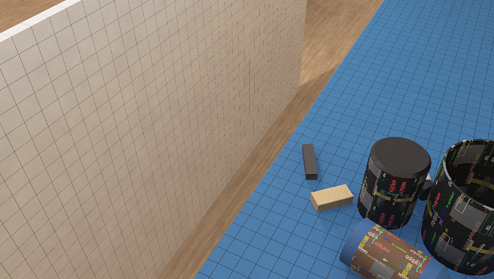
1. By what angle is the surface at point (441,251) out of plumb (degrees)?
7
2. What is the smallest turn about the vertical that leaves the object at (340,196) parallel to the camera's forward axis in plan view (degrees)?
73
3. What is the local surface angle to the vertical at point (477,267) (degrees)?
7
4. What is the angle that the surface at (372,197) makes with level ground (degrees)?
90
